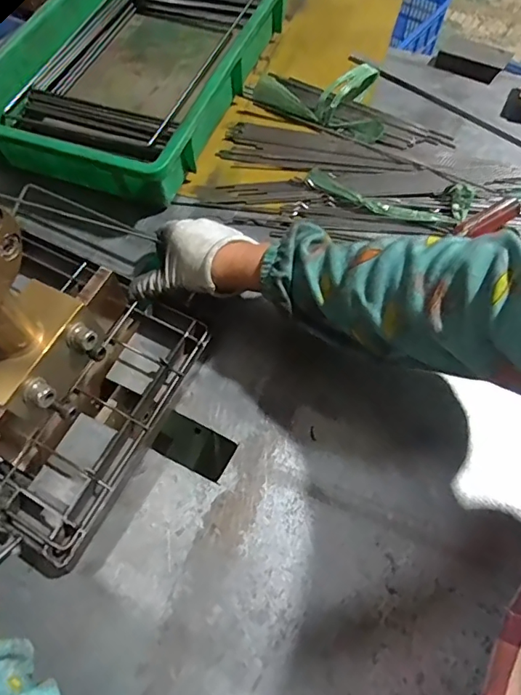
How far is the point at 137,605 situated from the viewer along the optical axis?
15.33 inches

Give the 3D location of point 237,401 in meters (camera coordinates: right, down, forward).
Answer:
(-0.021, 0.048, 0.455)

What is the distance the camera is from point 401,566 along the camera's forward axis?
395 mm

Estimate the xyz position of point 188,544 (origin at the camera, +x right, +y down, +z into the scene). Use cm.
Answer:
(-5.8, 15.6, 40.5)

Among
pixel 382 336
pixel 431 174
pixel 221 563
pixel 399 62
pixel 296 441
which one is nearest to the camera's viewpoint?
pixel 382 336

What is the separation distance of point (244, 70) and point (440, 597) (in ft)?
1.93

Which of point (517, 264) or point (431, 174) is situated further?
point (431, 174)

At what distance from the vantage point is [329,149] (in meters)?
0.58

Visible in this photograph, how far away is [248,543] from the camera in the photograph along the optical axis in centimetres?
40.5

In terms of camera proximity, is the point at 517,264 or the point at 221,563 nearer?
the point at 517,264

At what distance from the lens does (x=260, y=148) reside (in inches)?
23.03

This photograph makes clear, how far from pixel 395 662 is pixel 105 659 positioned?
0.680 ft

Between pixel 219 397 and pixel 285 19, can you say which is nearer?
pixel 219 397

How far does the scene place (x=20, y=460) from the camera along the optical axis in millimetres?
423

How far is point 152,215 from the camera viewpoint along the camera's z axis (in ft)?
1.78

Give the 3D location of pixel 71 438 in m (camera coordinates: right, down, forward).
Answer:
(-0.170, 0.080, 0.447)

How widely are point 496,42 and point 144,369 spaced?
215.6cm

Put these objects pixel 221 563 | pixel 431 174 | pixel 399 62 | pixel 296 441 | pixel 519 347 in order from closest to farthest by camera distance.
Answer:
pixel 519 347 < pixel 221 563 < pixel 296 441 < pixel 431 174 < pixel 399 62

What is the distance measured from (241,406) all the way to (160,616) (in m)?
0.17

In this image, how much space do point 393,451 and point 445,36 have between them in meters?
2.08

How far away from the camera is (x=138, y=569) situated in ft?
1.31

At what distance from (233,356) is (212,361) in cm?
2.1

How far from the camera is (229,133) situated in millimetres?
597
